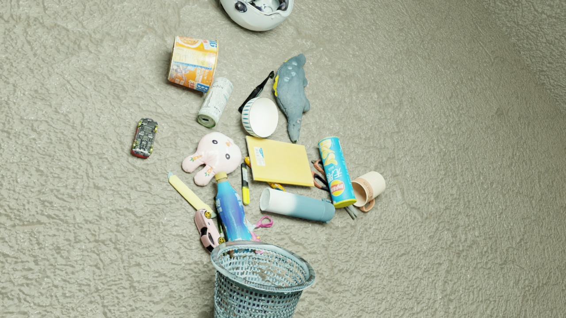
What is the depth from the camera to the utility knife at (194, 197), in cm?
101.4
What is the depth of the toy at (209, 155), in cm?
106.9
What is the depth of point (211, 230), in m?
0.961
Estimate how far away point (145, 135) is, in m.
0.989
